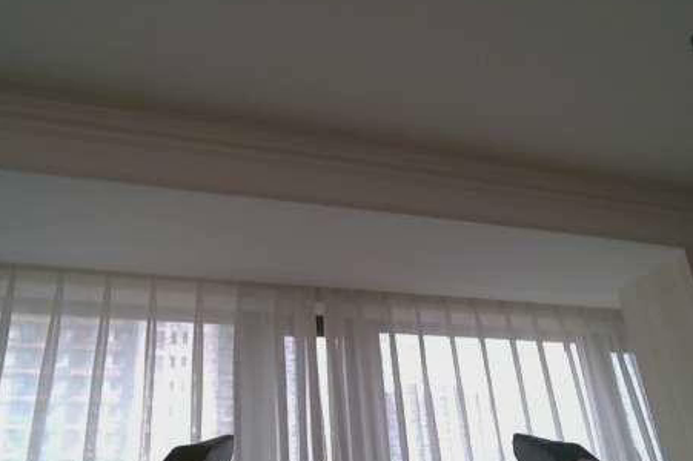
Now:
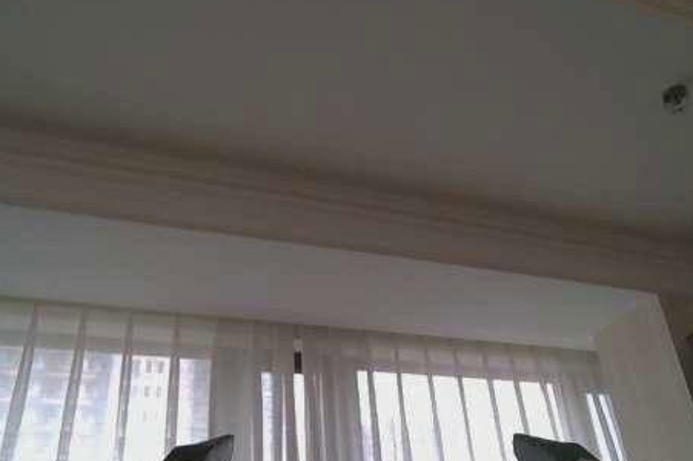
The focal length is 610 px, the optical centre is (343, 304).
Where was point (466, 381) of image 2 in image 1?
[489, 343]
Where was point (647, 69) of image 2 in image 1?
[673, 12]
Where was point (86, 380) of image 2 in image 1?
[112, 350]
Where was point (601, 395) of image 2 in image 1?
[626, 355]
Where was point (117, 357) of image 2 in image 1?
[142, 325]
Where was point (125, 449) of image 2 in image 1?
[152, 420]
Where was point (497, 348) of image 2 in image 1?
[520, 307]
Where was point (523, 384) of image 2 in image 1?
[546, 345]
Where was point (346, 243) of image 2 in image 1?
[365, 204]
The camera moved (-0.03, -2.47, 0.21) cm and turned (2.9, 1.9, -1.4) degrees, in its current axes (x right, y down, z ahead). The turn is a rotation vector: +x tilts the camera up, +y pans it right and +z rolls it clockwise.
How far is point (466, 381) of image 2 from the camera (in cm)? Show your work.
Match in image 1: (489, 343)
Lens distortion: small
Without the rotation = (489, 343) rotated by (-2.9, -1.9, 1.4) degrees = (467, 377)
Shift in y = 377 - 381 = -4 px, too small to triangulate
Depth: about 310.1 cm
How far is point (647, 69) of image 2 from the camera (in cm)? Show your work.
Match in image 1: (673, 12)
Lens distortion: small
Without the rotation = (673, 12) rotated by (-2.9, -1.9, 1.4) degrees = (647, 61)
Shift in y = 61 - 69 = -8 px, too small to triangulate
Depth: about 173.7 cm
